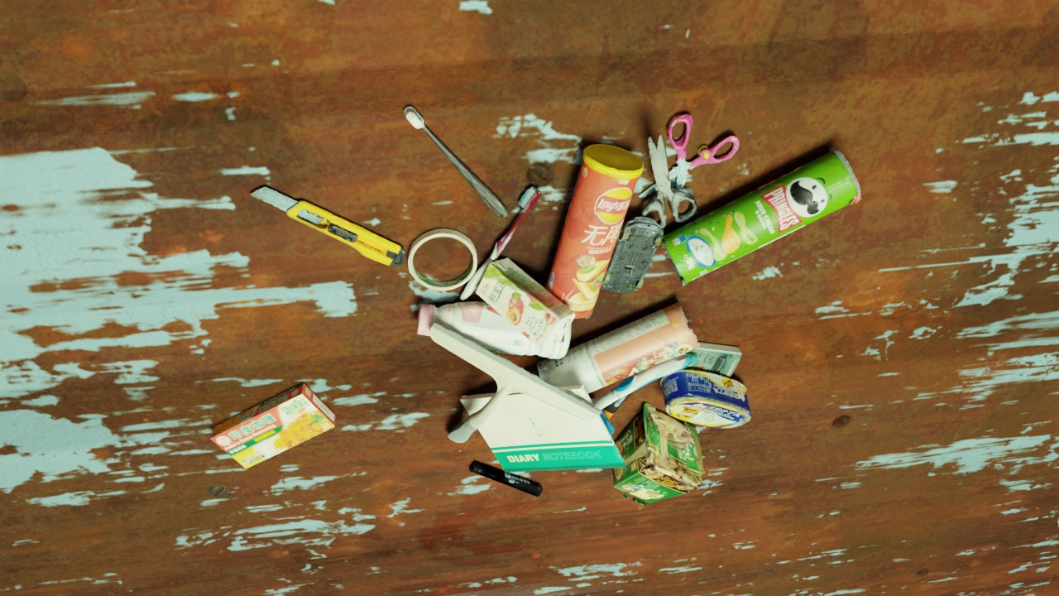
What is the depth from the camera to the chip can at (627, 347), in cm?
104.8
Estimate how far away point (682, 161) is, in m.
0.901
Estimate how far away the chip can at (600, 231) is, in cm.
92.2
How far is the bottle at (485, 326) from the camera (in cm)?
99.3
